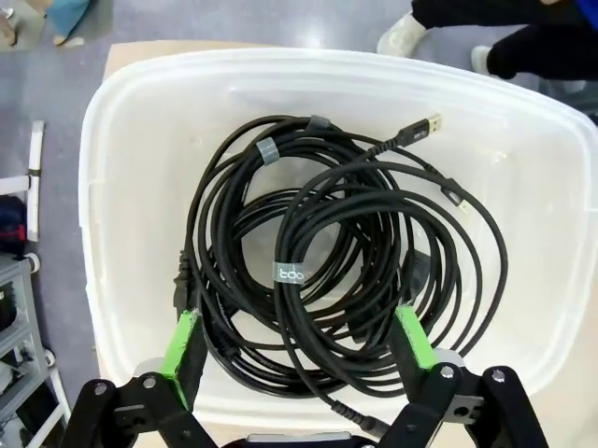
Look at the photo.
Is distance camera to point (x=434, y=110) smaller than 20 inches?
yep
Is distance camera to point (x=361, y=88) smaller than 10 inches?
yep
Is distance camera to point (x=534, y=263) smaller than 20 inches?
yep
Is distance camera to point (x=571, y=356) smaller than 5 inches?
nope
